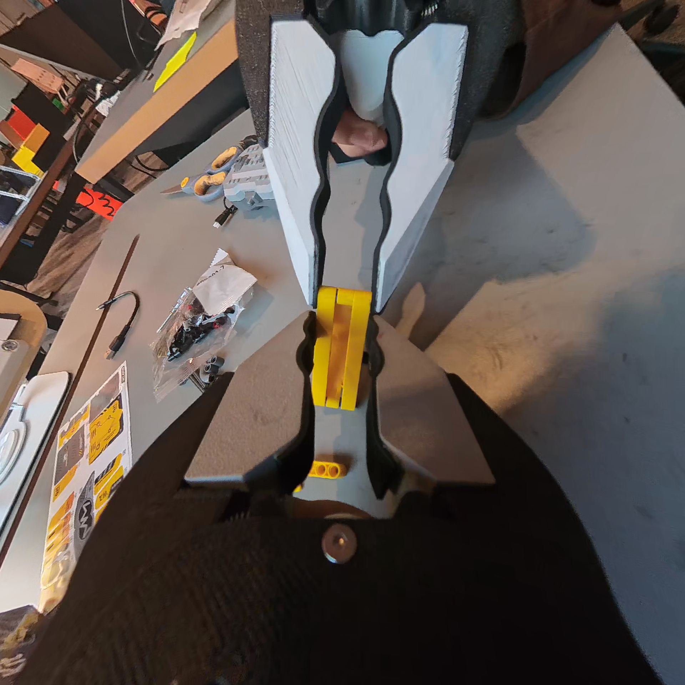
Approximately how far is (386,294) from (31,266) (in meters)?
1.90

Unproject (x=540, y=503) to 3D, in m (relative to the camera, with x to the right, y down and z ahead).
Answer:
(0.041, 0.033, 0.059)

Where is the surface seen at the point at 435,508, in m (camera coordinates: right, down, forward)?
(0.021, 0.037, 0.064)

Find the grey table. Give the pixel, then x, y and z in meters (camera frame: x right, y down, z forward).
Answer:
[556, 296], at (0.101, -0.022, 0.136)

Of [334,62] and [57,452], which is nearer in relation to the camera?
[334,62]

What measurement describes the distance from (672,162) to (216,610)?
228 millimetres

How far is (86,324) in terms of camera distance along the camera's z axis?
0.44 meters

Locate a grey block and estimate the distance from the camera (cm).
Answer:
(248, 181), 26.9 cm

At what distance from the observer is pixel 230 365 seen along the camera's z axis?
9.28 inches

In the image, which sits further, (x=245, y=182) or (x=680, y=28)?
(x=680, y=28)

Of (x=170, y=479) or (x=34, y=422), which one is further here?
(x=34, y=422)

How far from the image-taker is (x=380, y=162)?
232mm

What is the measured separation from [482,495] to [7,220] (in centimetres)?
217.1

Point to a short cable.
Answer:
[118, 343]

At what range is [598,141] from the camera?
153 millimetres

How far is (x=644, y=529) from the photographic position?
0.10 m

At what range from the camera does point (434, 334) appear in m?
0.16

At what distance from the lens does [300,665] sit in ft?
0.12

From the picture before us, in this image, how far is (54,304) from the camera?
9.975 ft

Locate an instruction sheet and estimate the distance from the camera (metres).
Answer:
(89, 456), 0.292 metres

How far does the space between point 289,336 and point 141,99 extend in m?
0.62

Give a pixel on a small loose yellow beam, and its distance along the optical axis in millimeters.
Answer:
[328,470], 152 millimeters
